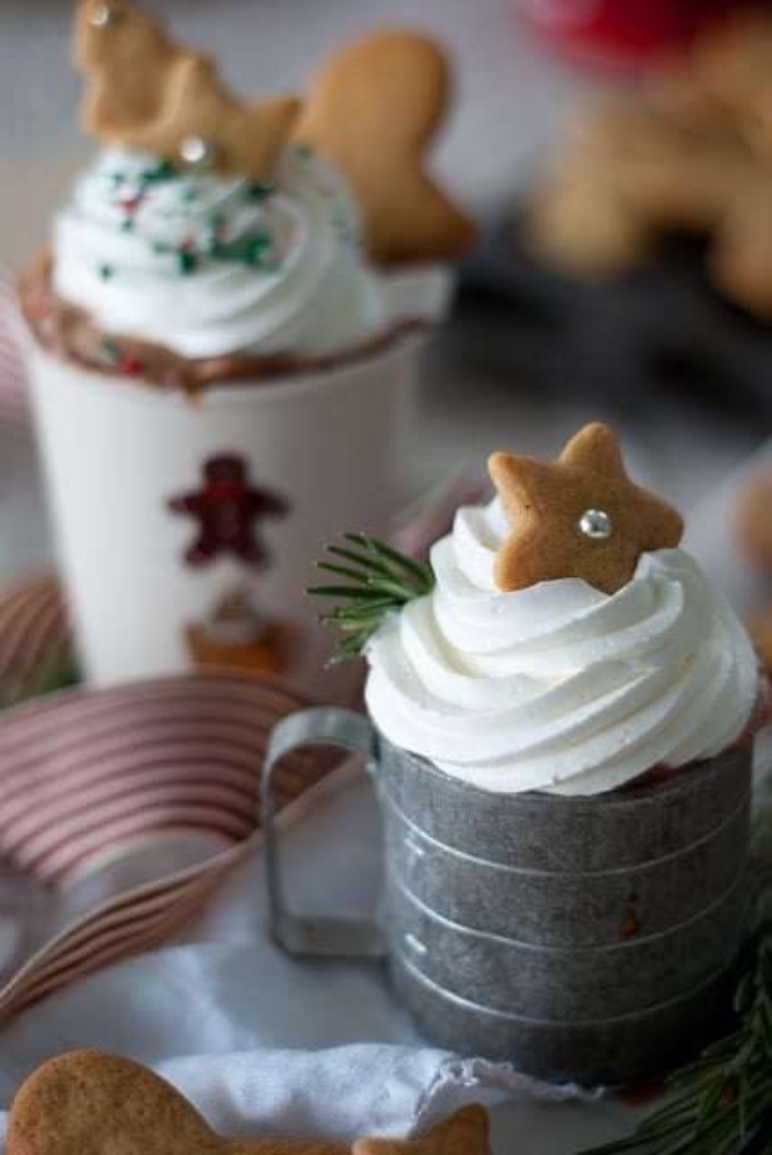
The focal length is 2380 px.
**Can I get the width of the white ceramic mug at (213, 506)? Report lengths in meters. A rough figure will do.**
Close to 0.09 m.

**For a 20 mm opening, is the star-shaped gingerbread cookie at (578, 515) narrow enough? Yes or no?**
No

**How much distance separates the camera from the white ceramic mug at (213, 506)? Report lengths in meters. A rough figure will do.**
Approximately 0.59 m.

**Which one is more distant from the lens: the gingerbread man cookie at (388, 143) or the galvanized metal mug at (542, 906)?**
The gingerbread man cookie, I'd say.

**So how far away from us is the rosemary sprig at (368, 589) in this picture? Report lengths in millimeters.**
It's 502 mm away.

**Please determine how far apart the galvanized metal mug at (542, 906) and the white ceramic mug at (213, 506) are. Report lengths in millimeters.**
Approximately 162 mm.

